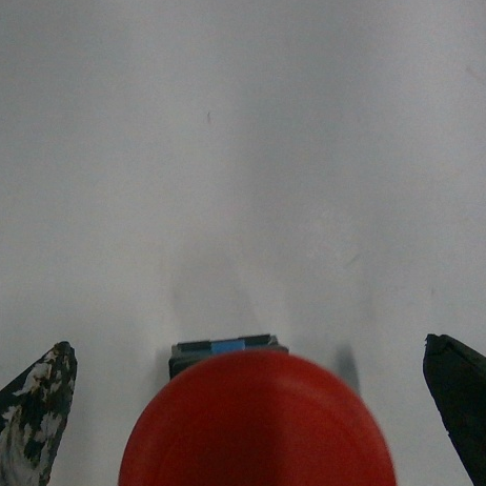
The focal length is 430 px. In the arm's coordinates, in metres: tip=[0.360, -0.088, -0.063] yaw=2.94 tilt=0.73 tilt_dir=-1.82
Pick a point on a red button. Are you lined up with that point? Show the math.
Red button: pixel (257, 430)
Spot straight below the gripper: (253, 353)
Gap right in the picture: about -0.003 m
Gap up in the picture: about -0.012 m
Picture right, in the arm's axes = (cos(yaw), sin(yaw)) = (cos(2.94), sin(2.94)) = (-0.980, 0.200)
Picture up, in the arm's axes = (-sin(yaw), cos(yaw)) = (-0.200, -0.980)
Move = gap right * picture right + gap up * picture up = -0.003 * (-0.980, 0.200) + (-0.012) * (-0.200, -0.980) = (0.005, 0.011) m
Target = tip + move = (0.360, -0.088) + (0.005, 0.011) = (0.365, -0.077) m
Distance to move = sqrt(0.005^2 + 0.011^2) = 0.012 m
Lined up (within 0.02 m)? 0.012 < 0.02, so yes
